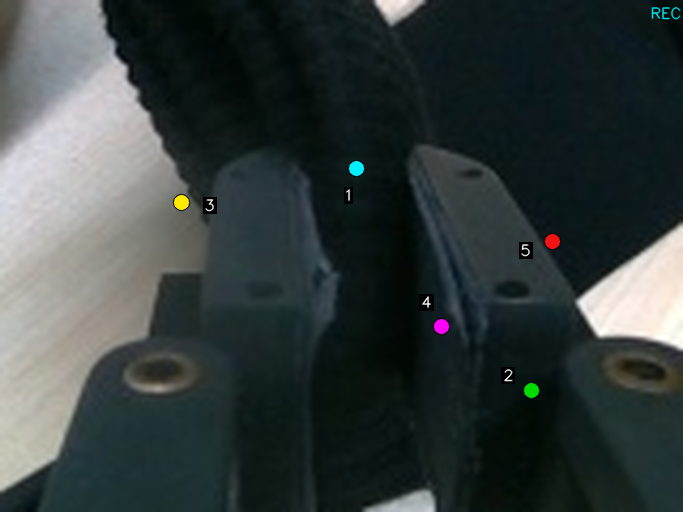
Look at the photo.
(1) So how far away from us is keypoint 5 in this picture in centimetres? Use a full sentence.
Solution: The photo places keypoint 5 at a depth of 23.3 cm.
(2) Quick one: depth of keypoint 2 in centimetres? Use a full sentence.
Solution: The distance between the camera and keypoint 2 comes out to 8.0 cm.
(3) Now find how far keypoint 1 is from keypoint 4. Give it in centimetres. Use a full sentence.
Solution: The straight-line distance between keypoint 4 and keypoint 1 is 2.4 cm.
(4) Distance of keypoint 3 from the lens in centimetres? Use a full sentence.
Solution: The estimated depth of keypoint 3 from the camera is 19.9 cm.
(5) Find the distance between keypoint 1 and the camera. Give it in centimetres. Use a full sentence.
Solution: The photo places keypoint 1 at a depth of 10.3 cm.
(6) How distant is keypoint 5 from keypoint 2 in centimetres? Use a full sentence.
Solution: The estimated distance from keypoint 5 to keypoint 2 is 15.8 cm.
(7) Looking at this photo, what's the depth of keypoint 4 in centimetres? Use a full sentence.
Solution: The photo places keypoint 4 at a depth of 8.7 cm.
